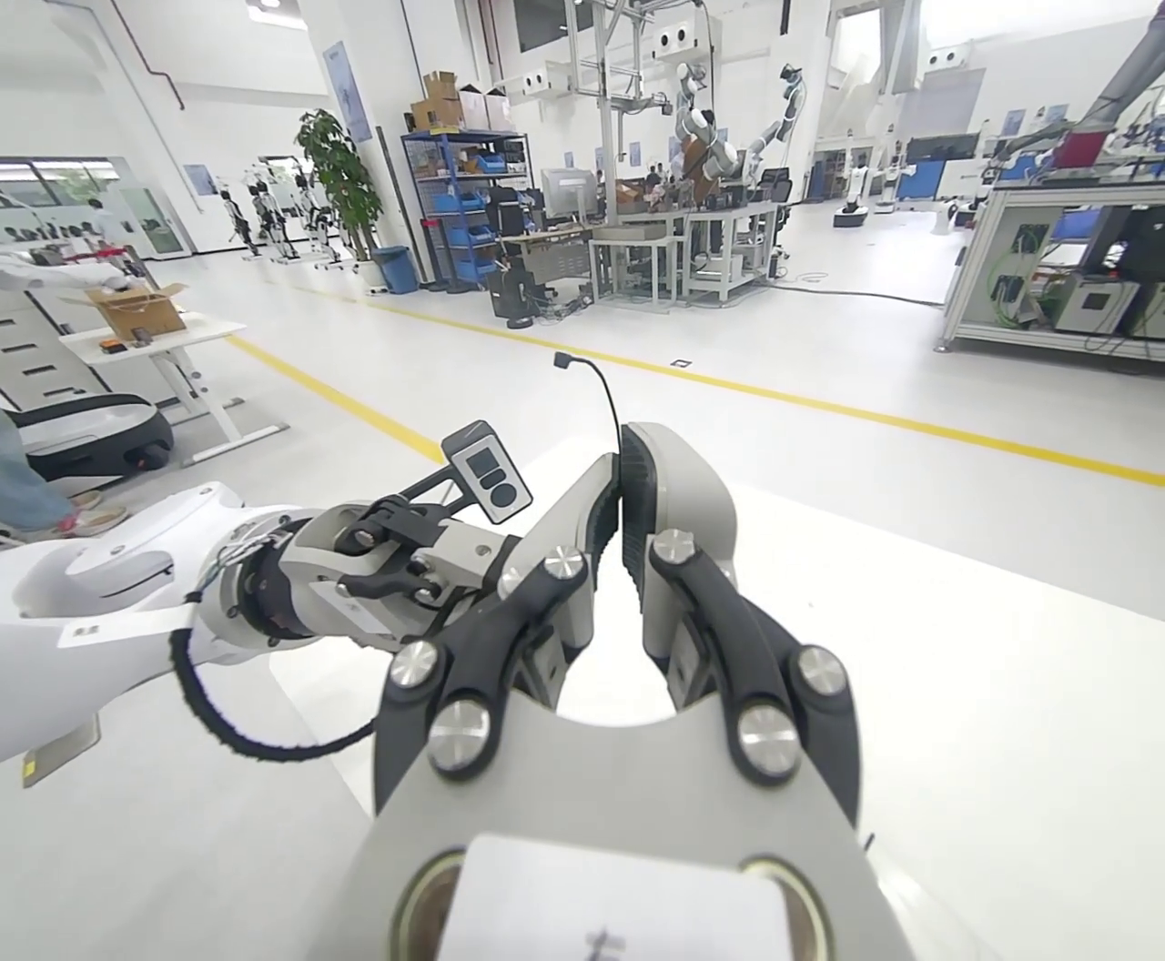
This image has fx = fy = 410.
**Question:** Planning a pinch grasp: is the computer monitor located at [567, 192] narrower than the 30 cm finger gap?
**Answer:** No.

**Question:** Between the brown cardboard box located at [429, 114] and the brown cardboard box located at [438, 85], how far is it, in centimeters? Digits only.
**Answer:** 27.0

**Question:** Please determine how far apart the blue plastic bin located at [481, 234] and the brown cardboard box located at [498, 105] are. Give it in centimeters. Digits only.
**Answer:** 132.1

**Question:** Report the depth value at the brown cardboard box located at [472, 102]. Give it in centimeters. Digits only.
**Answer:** 427.5

